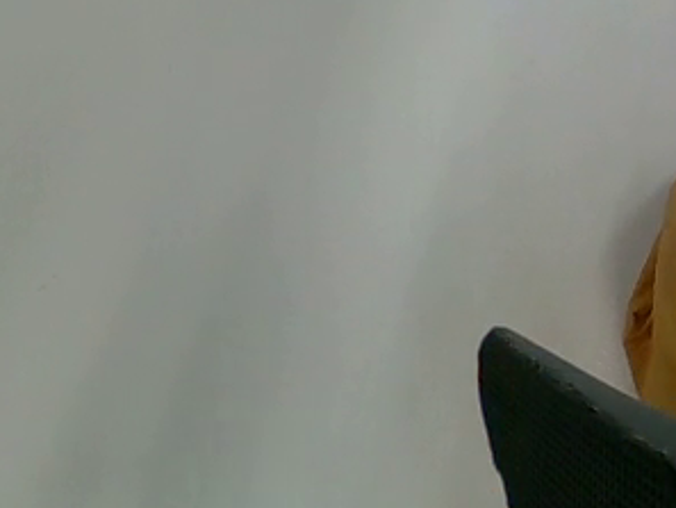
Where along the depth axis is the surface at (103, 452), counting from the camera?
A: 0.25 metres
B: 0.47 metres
B
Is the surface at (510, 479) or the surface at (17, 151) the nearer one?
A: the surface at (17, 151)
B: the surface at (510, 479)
B
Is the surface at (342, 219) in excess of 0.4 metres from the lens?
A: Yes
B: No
A
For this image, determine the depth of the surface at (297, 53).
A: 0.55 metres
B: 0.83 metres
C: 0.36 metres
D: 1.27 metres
A
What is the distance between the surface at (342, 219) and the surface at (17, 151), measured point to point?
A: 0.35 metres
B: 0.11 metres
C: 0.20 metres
C
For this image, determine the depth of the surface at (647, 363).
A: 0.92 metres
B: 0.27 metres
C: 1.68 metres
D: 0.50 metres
D
